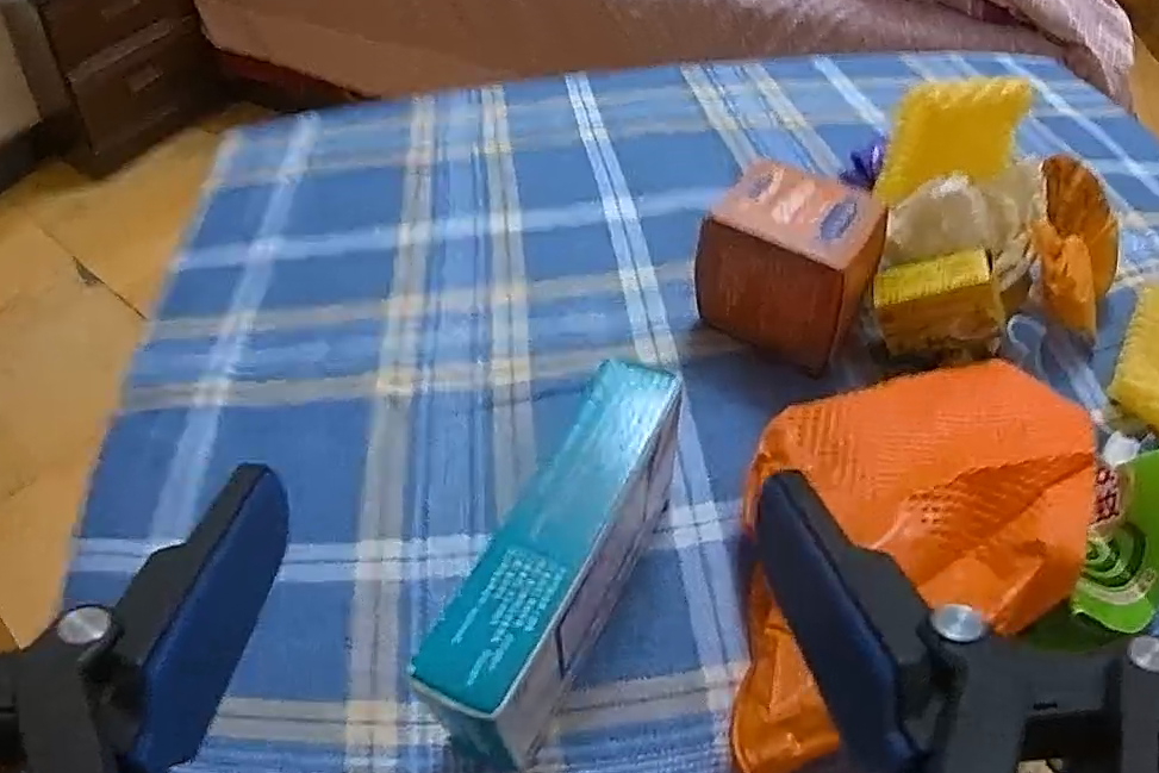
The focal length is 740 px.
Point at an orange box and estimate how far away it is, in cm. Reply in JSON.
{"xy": [787, 249], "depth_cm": 20.4}
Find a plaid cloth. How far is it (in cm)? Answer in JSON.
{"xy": [398, 297], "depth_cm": 27.0}
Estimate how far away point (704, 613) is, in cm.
16.5
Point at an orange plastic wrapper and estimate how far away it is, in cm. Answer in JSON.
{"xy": [1079, 238], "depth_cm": 21.2}
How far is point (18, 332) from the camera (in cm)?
115.3
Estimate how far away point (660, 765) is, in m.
0.136
